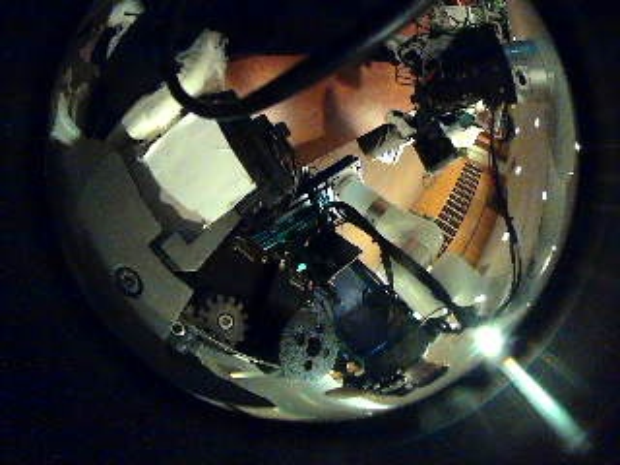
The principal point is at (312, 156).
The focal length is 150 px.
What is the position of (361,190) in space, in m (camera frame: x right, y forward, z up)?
(0.142, 0.406, -0.098)

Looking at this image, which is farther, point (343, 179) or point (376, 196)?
point (343, 179)

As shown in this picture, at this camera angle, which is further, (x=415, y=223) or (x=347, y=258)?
(x=347, y=258)

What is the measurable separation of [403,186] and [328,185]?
10.197ft

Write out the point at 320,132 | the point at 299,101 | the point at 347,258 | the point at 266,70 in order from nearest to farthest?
1. the point at 266,70
2. the point at 299,101
3. the point at 320,132
4. the point at 347,258

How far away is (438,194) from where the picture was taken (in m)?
3.70

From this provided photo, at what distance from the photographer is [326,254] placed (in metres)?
0.42

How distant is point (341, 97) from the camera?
0.28 meters

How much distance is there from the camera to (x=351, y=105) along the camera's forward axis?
0.30 m

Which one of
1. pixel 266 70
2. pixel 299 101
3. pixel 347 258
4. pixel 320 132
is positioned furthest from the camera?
pixel 347 258

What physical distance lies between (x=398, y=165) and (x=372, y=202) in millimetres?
2307

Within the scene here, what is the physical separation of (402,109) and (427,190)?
515.1 centimetres

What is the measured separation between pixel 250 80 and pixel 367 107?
0.26 metres

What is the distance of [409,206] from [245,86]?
4.90 m

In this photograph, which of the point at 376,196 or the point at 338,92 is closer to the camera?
the point at 338,92

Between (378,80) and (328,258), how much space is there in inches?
20.69

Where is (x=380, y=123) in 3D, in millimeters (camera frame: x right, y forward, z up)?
(184, 368, 91)

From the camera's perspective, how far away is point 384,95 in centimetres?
34.0

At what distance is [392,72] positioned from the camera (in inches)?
12.82

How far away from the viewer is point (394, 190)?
2562 millimetres

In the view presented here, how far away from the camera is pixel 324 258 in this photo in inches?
16.10

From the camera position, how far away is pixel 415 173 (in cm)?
293.4

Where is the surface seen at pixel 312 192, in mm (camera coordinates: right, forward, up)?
(2, 410, -102)
